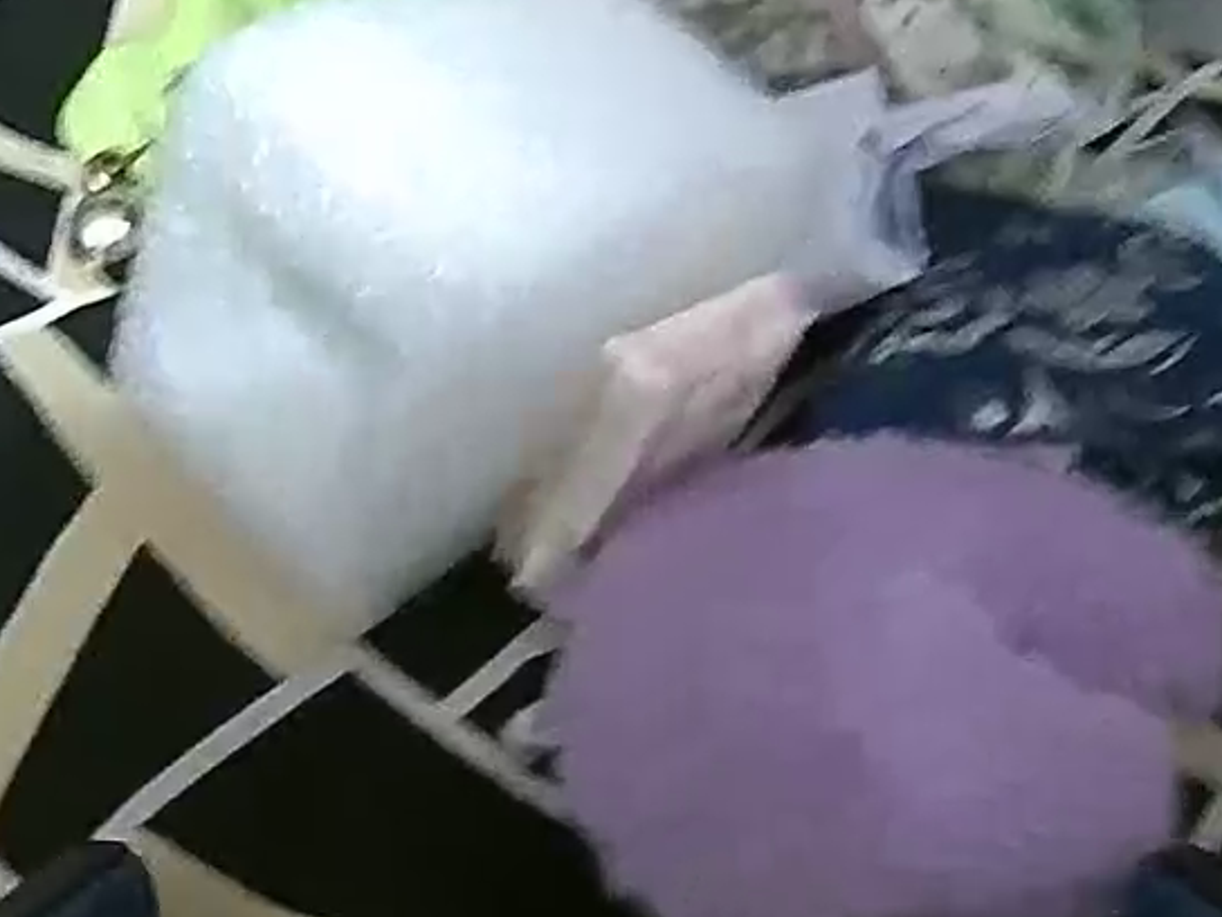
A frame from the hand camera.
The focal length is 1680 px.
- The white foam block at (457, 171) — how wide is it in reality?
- 5.1 centimetres.
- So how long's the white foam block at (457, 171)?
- 7.3 centimetres.
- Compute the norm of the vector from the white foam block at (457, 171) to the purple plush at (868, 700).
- 6.4 centimetres.
